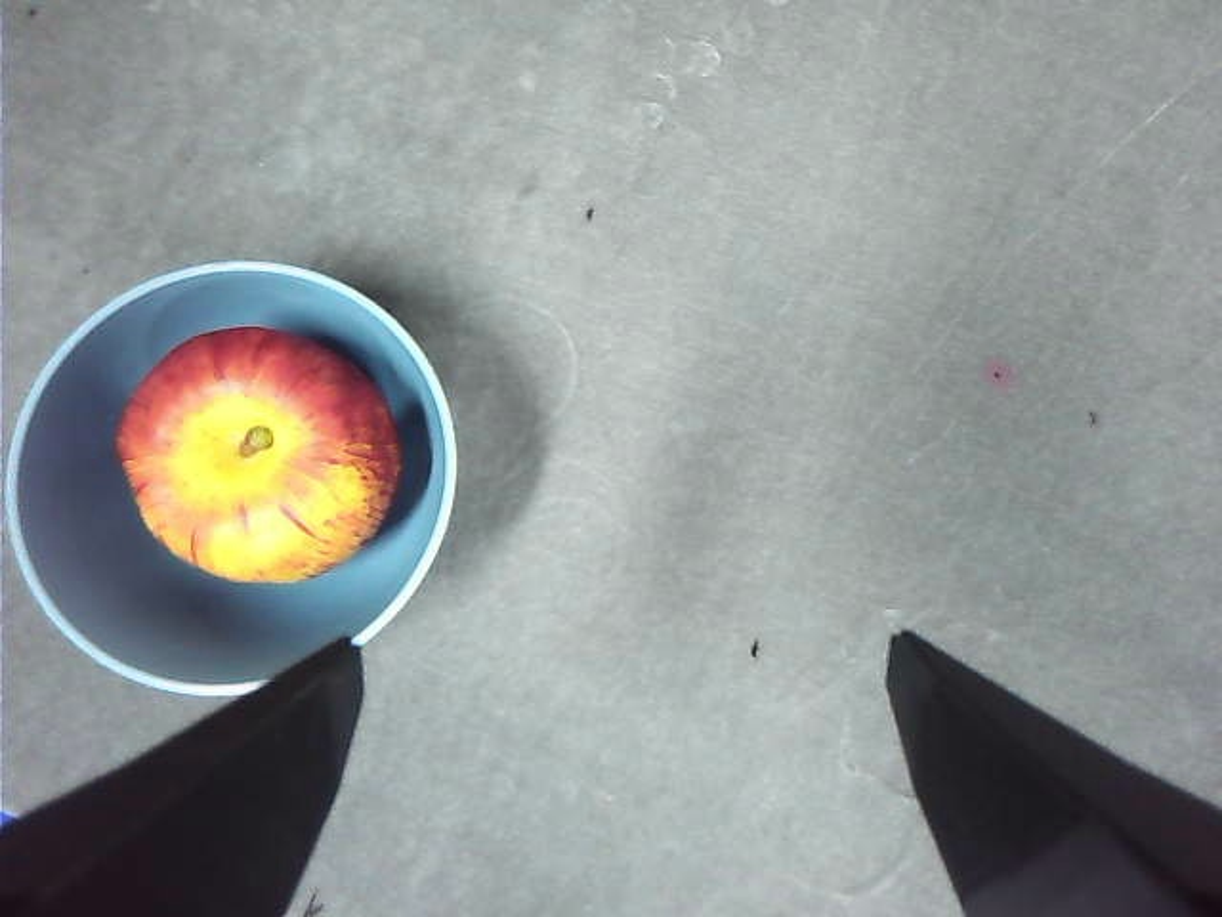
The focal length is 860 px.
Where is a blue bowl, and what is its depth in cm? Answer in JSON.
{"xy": [172, 625], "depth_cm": 25.0}
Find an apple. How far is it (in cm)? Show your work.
Location: (256, 440)
Edge pixels: (205, 567), (311, 341)
Apparent span = sqrt((311 - 205)^2 + (567 - 341)^2) = 250 px
True span: about 6.7 cm
Depth = focal length * true span / apparent span = 860 * 6.7 / 250 = 23.0 cm
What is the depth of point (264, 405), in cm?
23.0
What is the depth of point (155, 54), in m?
0.314
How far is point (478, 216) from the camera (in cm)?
31.2
